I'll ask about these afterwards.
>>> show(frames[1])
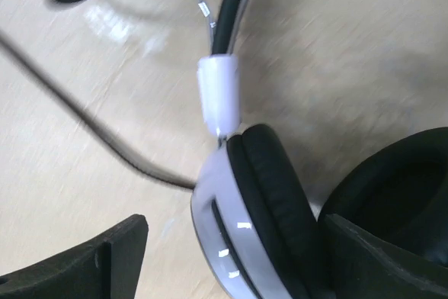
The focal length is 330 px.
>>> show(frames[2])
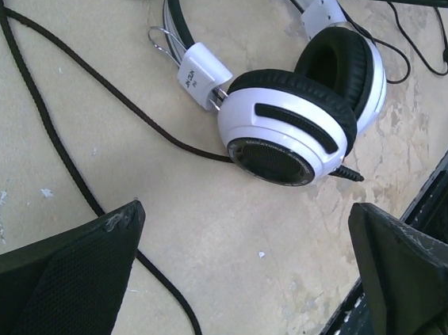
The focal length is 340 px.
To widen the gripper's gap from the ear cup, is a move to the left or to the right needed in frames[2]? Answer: left
